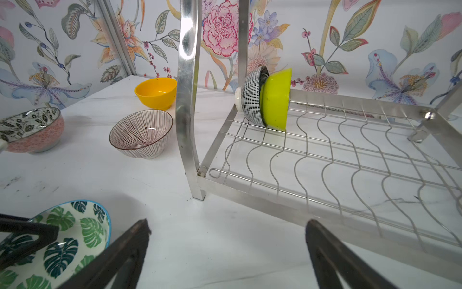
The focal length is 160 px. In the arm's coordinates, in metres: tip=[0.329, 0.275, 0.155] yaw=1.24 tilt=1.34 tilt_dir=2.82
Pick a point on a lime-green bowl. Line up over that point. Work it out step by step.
Lime-green bowl: at (276, 87)
Where the gripper would land: (228, 286)
Error right in the image ≈ 0.092 m
Error up in the image ≈ 0.222 m
Image right, in the arm's axes = (cos(yaw), sin(yaw)) = (cos(1.24), sin(1.24)) = (0.325, 0.946)
Image up, in the arm's axes = (-sin(yaw), cos(yaw)) = (-0.946, 0.325)
Move = error right × image right + error up × image up = 0.092 × (0.325, 0.946) + 0.222 × (-0.946, 0.325) = (-0.180, 0.159) m
Target = tip + move = (0.329, 0.275) + (-0.180, 0.159) = (0.149, 0.434) m
Distance to move = √((-0.180)² + 0.159²) = 0.240 m
Already lined up (within 0.02 m)? 0.240 ≥ 0.02, so no
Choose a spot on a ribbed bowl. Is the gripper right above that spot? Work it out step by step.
Ribbed bowl: at (140, 134)
Where the gripper would land: (228, 286)
Error right in the image ≈ -0.185 m
Error up in the image ≈ 0.236 m
Image right, in the arm's axes = (cos(yaw), sin(yaw)) = (cos(1.24), sin(1.24)) = (0.325, 0.946)
Image up, in the arm's axes = (-sin(yaw), cos(yaw)) = (-0.946, 0.325)
Move = error right × image right + error up × image up = -0.185 × (0.325, 0.946) + 0.236 × (-0.946, 0.325) = (-0.283, -0.098) m
Target = tip + move = (0.329, 0.275) + (-0.283, -0.098) = (0.046, 0.177) m
Distance to move = √((-0.283)² + (-0.098)²) = 0.299 m
Lined up (within 0.02 m)? 0.299 ≥ 0.02, so no
